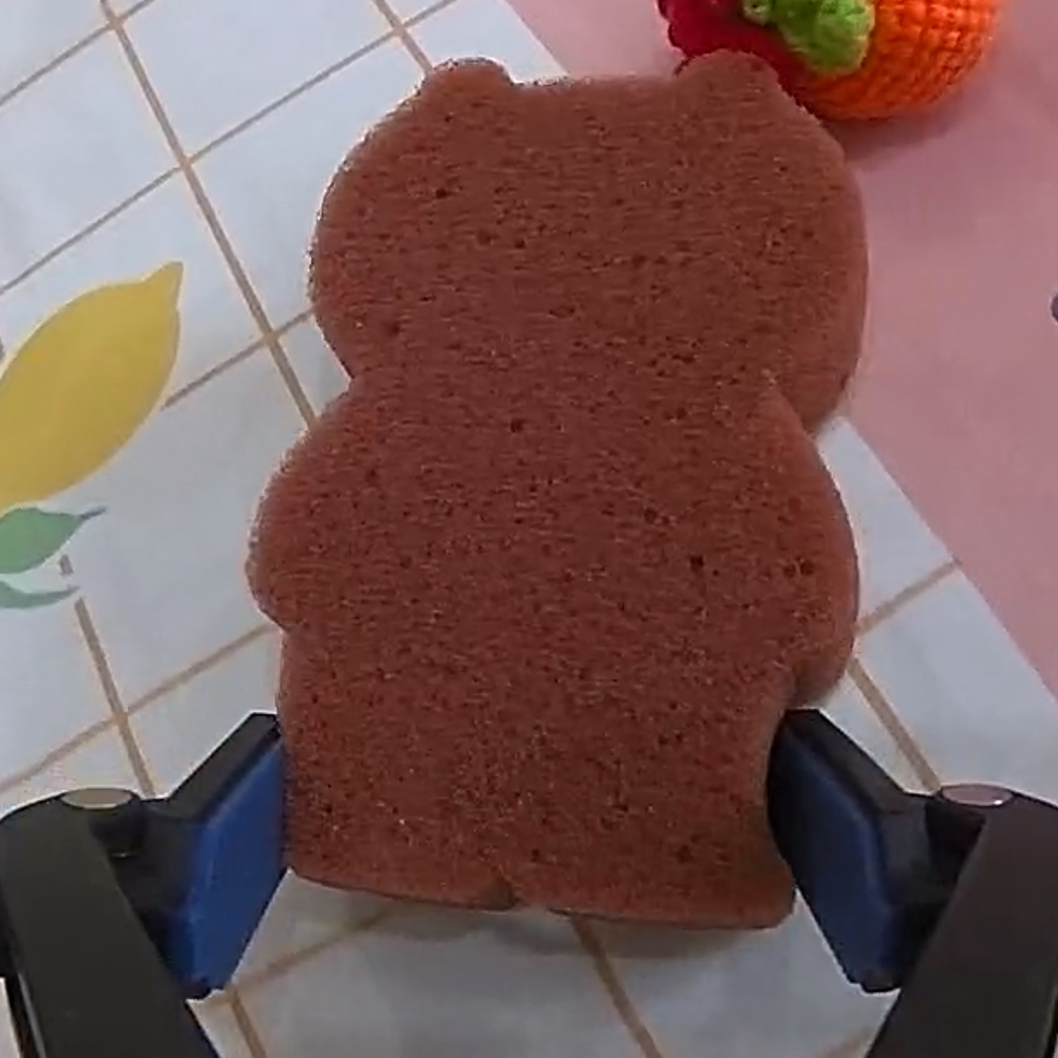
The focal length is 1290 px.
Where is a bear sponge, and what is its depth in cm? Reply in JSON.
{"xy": [571, 474], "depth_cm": 14.5}
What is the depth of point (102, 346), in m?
0.224
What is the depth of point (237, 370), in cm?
21.4
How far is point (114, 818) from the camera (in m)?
0.100
